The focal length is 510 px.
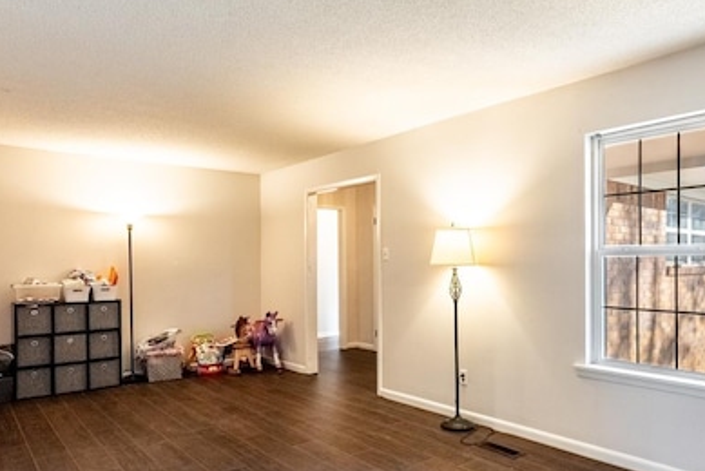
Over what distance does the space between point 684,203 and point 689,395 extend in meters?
1.12

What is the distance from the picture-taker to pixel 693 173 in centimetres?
290

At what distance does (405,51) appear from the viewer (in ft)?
9.72

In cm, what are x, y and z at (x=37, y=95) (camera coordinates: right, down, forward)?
(-220, -98, 389)

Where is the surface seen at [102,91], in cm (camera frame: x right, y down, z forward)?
(-171, -98, 377)

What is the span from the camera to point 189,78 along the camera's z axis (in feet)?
11.4

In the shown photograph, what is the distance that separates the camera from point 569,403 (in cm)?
326

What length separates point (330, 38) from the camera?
2825 mm

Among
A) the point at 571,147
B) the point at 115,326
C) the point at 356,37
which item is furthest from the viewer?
the point at 115,326

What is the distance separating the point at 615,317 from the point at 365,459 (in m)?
1.89

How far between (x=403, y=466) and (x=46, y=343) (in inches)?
155

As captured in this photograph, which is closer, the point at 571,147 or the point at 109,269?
the point at 571,147

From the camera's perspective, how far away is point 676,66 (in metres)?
2.87

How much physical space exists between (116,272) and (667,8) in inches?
223

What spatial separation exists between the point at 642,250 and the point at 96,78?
3.66 m

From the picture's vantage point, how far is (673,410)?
2762 mm

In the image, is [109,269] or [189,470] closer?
[189,470]

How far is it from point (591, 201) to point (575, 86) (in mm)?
777

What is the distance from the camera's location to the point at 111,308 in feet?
18.3

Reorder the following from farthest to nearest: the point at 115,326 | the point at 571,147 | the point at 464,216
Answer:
the point at 115,326
the point at 464,216
the point at 571,147

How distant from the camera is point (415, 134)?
4567 millimetres

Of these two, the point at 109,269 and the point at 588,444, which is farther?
the point at 109,269

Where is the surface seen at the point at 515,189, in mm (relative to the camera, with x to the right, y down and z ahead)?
(1213, -335, 3711)
